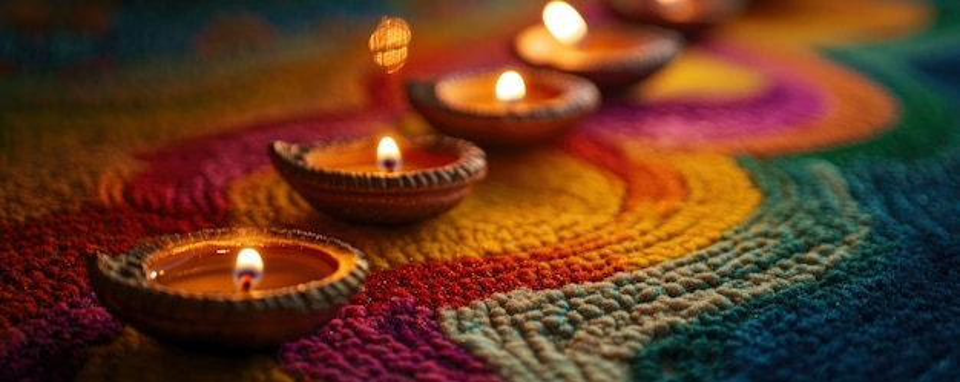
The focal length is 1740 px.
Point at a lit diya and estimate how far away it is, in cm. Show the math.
Location: (230, 287)
Opposite edges: (95, 290), (362, 281)
Apparent size = sqrt((362 - 95)**2 + (290 - 281)**2) = 267 px
Actual size ~ 7.2 cm
Depth = focal length * actual size / apparent size = 1740 * 7.2 / 267 = 46.9 cm
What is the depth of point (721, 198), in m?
0.62
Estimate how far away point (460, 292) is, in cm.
52.9
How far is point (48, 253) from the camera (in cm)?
55.6
